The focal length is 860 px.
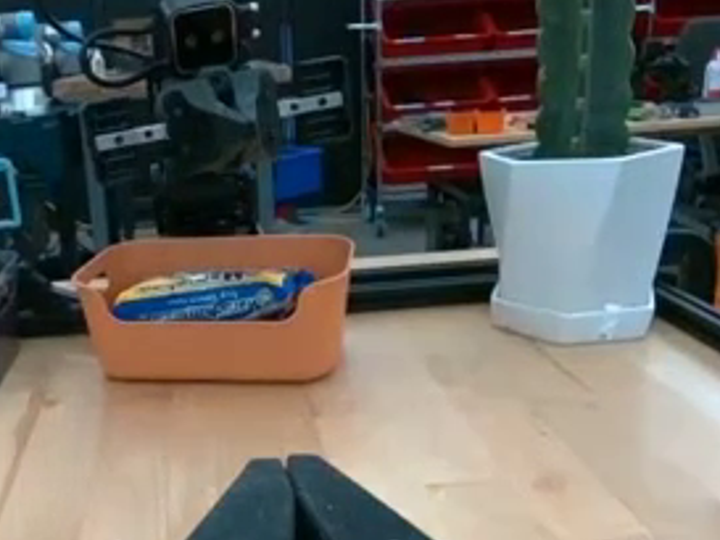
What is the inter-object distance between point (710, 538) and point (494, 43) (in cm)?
435.5

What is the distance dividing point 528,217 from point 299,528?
1.960 feet

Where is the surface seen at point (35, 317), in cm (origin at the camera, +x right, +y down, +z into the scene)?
(-28.4, 4.1, 70.9)

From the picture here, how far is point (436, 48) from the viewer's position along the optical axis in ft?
14.920

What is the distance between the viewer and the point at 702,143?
13.097ft

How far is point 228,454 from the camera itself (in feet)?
1.637

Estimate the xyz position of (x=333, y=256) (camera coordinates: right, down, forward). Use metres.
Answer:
(-0.024, -0.009, 0.690)

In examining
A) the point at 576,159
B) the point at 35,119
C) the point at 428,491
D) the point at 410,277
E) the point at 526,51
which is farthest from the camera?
the point at 526,51

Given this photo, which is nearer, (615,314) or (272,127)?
(272,127)

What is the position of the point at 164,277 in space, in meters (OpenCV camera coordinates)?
(-0.146, 0.006, 0.624)

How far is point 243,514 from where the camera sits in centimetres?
8.3

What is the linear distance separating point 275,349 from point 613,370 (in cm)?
23.3

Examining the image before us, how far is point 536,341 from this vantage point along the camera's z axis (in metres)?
0.681

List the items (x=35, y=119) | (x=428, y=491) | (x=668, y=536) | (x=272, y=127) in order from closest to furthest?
(x=668, y=536)
(x=428, y=491)
(x=272, y=127)
(x=35, y=119)

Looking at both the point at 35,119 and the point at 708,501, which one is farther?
the point at 35,119

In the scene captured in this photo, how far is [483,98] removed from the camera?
461.2cm

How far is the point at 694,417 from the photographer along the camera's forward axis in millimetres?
549

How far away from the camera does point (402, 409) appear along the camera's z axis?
0.563 metres

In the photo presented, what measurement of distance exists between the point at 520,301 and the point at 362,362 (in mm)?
137

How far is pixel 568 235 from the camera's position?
65.4 centimetres

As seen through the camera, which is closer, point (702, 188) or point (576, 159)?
point (576, 159)

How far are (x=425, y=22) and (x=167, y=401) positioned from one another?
13.970 ft

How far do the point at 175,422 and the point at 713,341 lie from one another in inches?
15.47
